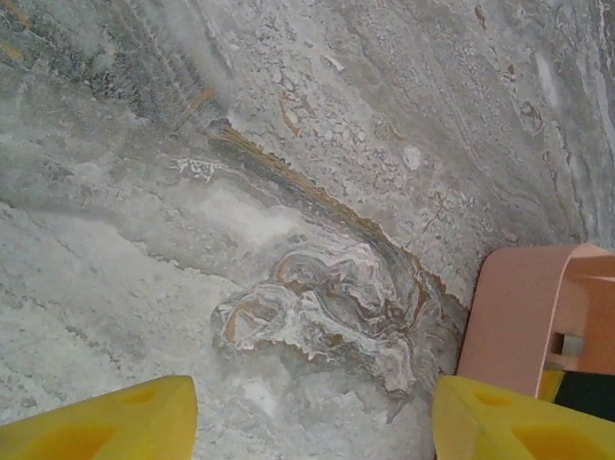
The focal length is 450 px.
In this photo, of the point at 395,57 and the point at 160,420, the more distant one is the point at 395,57.
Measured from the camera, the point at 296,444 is 0.171 metres away.
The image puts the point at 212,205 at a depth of 0.148 metres.
